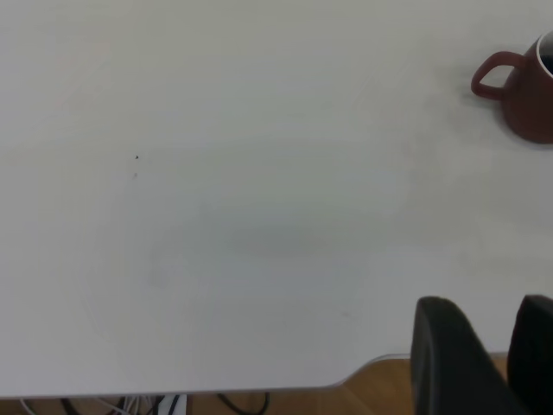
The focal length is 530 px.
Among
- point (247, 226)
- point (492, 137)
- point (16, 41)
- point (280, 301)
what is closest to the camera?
point (280, 301)

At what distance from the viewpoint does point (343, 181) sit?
524 mm

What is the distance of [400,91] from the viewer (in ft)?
1.873

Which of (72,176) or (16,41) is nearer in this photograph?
(72,176)

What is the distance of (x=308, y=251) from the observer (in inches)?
19.40

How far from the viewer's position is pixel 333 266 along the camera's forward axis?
0.486 meters

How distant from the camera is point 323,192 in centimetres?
51.9

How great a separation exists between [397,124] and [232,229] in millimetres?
206

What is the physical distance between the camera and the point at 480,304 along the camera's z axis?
47.2cm

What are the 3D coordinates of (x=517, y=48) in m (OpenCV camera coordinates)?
(0.261, -0.184, 0.596)

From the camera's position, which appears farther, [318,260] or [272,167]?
[272,167]

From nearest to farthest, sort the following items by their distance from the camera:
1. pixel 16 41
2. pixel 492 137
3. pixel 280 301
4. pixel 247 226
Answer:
pixel 280 301 < pixel 247 226 < pixel 492 137 < pixel 16 41

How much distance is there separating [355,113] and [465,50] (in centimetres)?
15.2

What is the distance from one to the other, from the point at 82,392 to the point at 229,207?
20.4cm

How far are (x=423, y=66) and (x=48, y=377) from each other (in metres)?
0.481

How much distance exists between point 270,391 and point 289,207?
0.169m

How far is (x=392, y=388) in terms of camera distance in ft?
2.089

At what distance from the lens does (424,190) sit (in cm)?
52.0

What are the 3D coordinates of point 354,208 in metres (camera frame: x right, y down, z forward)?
(0.070, -0.005, 0.512)

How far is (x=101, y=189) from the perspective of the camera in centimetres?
52.0

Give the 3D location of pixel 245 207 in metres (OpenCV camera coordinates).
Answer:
(-0.035, -0.006, 0.511)

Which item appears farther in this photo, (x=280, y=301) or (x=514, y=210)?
(x=514, y=210)

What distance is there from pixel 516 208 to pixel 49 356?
0.443 meters
